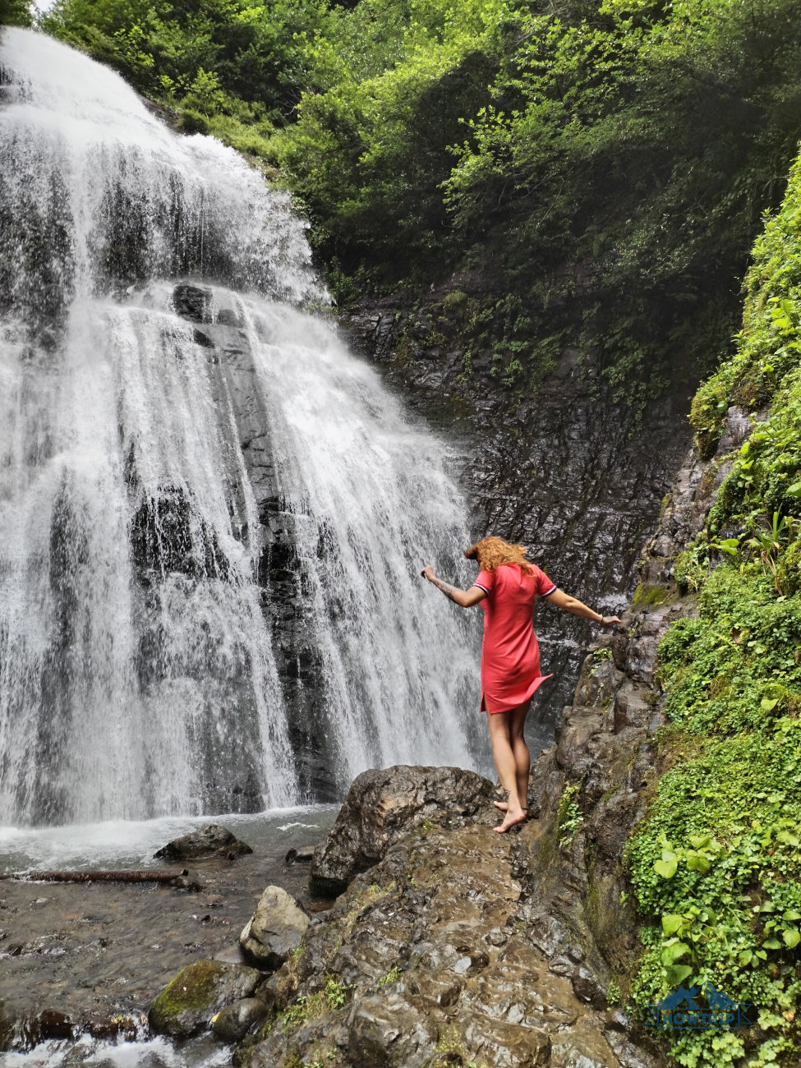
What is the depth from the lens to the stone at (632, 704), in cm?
385.4
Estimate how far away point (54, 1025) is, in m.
3.629
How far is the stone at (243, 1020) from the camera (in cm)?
344.3
